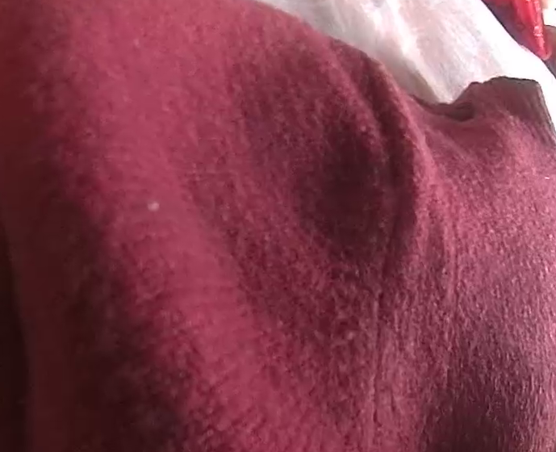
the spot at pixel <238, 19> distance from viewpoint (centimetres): 11.8
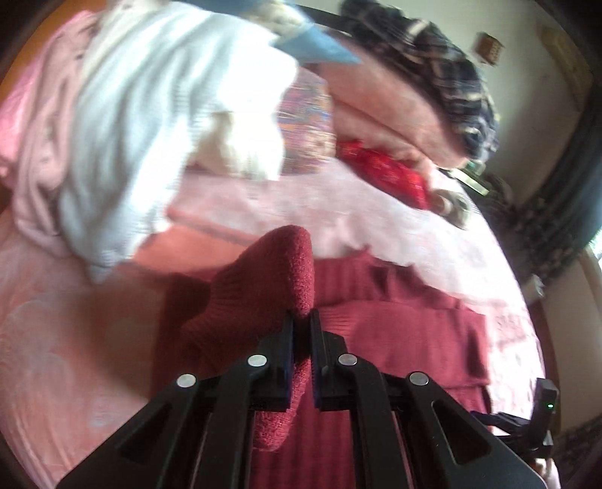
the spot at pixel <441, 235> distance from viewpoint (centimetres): 52.1
